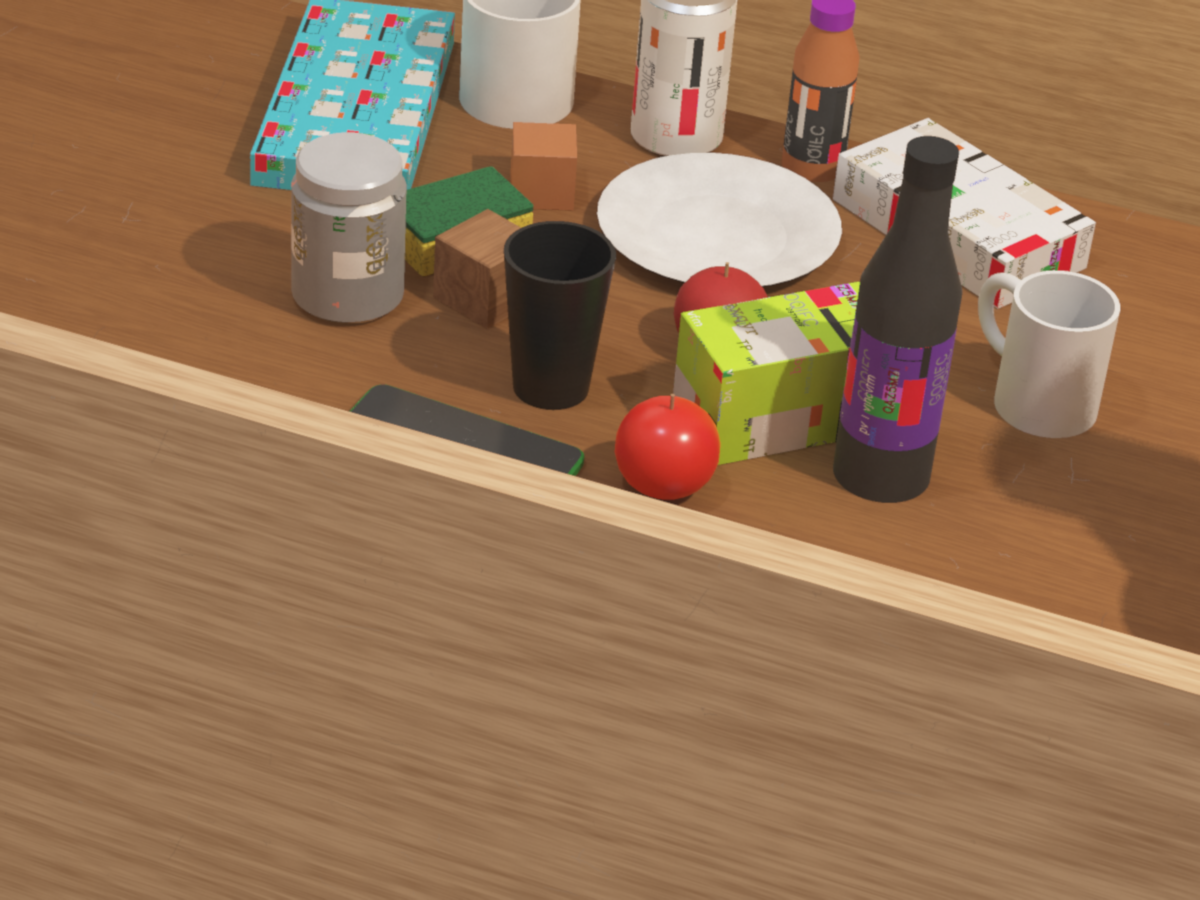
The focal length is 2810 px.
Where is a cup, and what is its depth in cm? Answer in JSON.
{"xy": [556, 309], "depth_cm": 169.4}
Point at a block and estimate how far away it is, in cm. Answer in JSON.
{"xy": [474, 268], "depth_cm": 179.5}
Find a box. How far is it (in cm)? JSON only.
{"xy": [355, 83], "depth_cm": 199.5}
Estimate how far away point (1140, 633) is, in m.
1.617
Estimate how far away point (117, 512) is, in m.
1.084
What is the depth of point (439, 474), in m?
1.012
